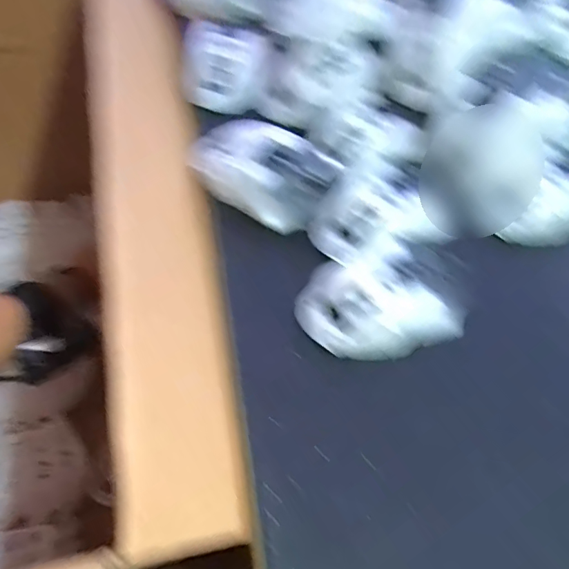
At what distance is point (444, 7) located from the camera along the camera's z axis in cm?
35.0

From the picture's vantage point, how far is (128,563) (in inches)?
7.17

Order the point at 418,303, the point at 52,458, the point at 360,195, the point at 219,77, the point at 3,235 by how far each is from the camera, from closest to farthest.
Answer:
the point at 418,303, the point at 360,195, the point at 219,77, the point at 52,458, the point at 3,235

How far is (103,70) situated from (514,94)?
288 mm

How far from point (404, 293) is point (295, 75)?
22.6 centimetres

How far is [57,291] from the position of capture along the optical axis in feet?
1.465

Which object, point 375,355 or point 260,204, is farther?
point 260,204

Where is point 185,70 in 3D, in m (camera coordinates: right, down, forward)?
(-0.088, -0.191, 0.414)

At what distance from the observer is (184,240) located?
335 mm

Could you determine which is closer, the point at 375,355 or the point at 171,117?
the point at 375,355

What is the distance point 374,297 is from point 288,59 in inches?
9.40

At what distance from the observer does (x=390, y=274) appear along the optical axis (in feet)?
0.974

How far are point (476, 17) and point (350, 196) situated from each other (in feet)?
0.555

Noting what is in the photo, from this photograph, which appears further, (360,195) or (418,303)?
(360,195)

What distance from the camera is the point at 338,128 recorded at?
0.376 meters

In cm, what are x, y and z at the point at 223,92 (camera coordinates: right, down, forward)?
(-5.5, -17.2, 41.6)

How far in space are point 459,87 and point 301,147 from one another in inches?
4.91

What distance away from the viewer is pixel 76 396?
54.9cm

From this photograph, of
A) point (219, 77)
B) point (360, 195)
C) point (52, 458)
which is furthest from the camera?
point (52, 458)

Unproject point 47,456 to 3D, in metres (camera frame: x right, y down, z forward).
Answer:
(-0.261, 0.189, 0.511)

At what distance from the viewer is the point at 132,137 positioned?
12.00 inches

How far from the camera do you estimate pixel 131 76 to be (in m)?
0.321

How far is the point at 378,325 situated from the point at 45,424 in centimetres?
42.0
